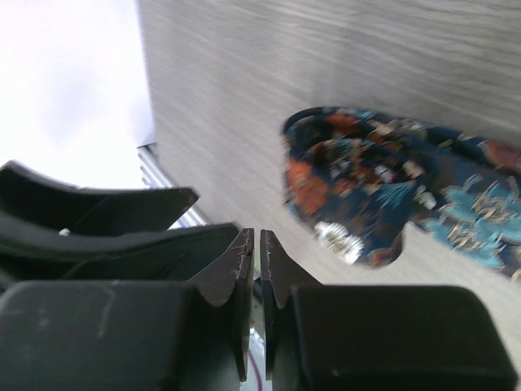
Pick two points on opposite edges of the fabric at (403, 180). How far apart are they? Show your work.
Real size ~ 7.4 cm
Opposite edges: (397, 257), (409, 119)
Apparent size = sqrt((409 - 397)**2 + (257 - 119)**2) = 139 px
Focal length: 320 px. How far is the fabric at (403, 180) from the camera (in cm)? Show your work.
Distance from the camera = focal length * real size / apparent size = 320 * 7.4 / 139 = 17.0 cm
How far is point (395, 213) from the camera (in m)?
0.144
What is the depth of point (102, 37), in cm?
43.0
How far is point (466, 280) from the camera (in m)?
0.178
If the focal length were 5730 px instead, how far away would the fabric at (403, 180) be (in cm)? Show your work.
Distance from the camera = focal length * real size / apparent size = 5730 * 7.4 / 139 = 305.1 cm
